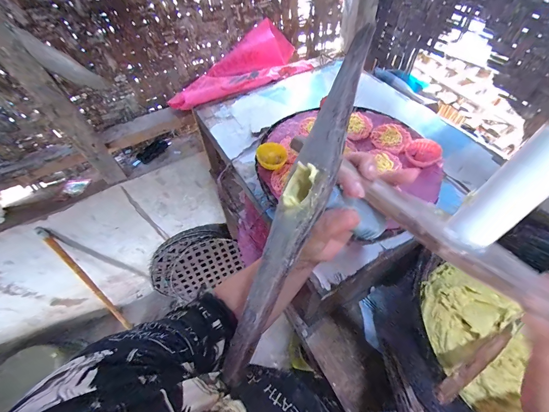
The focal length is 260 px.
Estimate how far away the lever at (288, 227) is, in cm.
20.6
